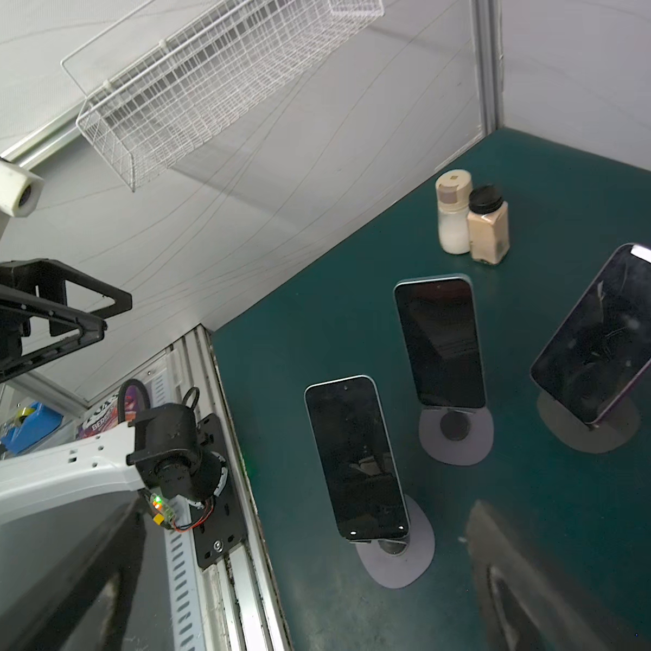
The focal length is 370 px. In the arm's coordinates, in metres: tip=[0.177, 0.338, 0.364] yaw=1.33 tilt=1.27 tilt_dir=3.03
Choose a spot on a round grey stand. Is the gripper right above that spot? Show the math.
Round grey stand: pixel (599, 439)
Spot straight below the gripper: (455, 645)
Gap right in the picture: about 0.184 m
Gap up in the picture: about 0.142 m
Picture right, in the arm's axes = (cos(yaw), sin(yaw)) = (cos(1.33), sin(1.33)) = (0.238, 0.971)
Picture up, in the arm's axes = (-sin(yaw), cos(yaw)) = (-0.971, 0.238)
Move = gap right * picture right + gap up * picture up = 0.184 * (0.238, 0.971) + 0.142 * (-0.971, 0.238) = (-0.094, 0.212) m
New position = tip + move = (0.177, 0.338) + (-0.094, 0.212) = (0.083, 0.550) m
Length of the move = sqrt((-0.094)^2 + 0.212^2) = 0.232 m
Lined up (within 0.02 m)? 0.232 >= 0.02, so no
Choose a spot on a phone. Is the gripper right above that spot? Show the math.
Phone: pixel (343, 403)
Spot straight below the gripper: (455, 645)
Gap right in the picture: about -0.040 m
Gap up in the picture: about 0.155 m
Picture right, in the arm's axes = (cos(yaw), sin(yaw)) = (cos(1.33), sin(1.33)) = (0.238, 0.971)
Picture up, in the arm's axes = (-sin(yaw), cos(yaw)) = (-0.971, 0.238)
Move = gap right * picture right + gap up * picture up = -0.040 * (0.238, 0.971) + 0.155 * (-0.971, 0.238) = (-0.160, -0.002) m
New position = tip + move = (0.177, 0.338) + (-0.160, -0.002) = (0.017, 0.336) m
Length of the move = sqrt((-0.160)^2 + (-0.002)^2) = 0.160 m
Lined up (within 0.02 m)? 0.160 >= 0.02, so no
